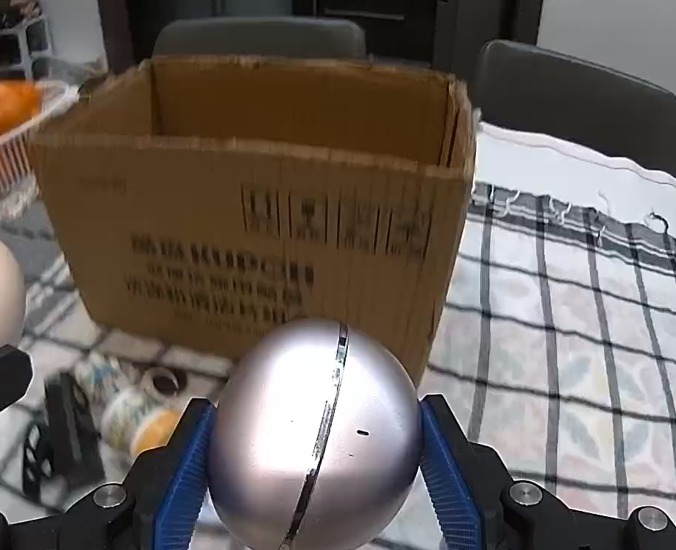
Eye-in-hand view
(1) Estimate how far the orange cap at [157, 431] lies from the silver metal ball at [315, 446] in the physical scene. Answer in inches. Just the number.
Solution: 5.6
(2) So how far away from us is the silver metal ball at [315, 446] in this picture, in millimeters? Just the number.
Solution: 93
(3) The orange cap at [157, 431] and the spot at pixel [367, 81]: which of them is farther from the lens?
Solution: spot at pixel [367, 81]
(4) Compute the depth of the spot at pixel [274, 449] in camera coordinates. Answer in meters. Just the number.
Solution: 0.092
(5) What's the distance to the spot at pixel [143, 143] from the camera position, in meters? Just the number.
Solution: 0.182
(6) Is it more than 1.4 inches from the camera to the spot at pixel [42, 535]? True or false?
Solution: True.
